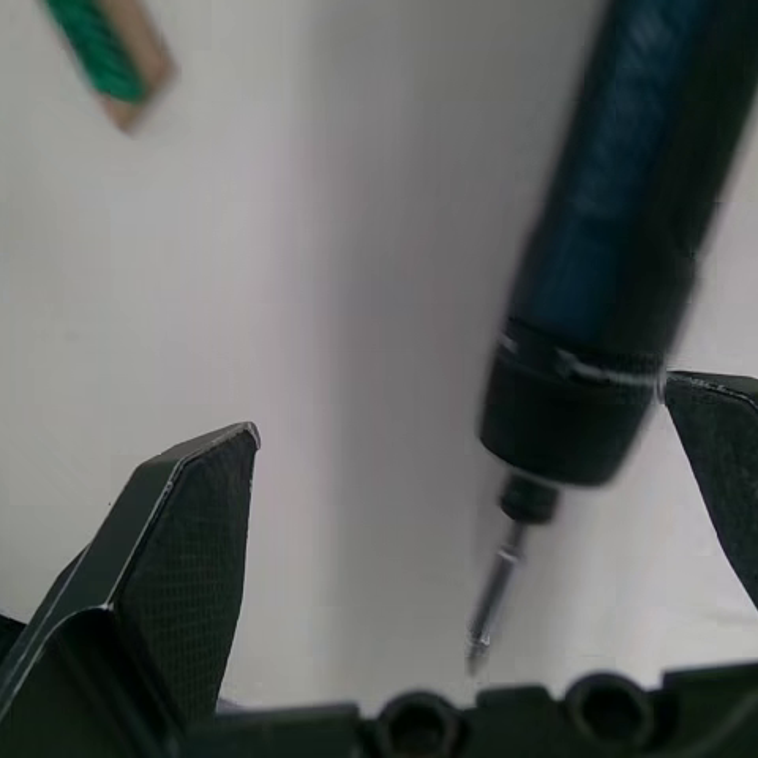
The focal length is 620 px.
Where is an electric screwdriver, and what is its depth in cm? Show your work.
Position in the image: (605, 283)
Edges: (511, 297), (669, 349)
Apparent size = √((669 − 511)² + (349 − 297)²) = 166 px
Real size ≈ 3.7 cm
Distance from the camera = focal length × real size ÷ apparent size = 620 × 3.7 ÷ 166 = 13.8 cm
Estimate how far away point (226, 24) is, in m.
0.174
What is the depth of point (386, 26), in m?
0.160
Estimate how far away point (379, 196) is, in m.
0.173
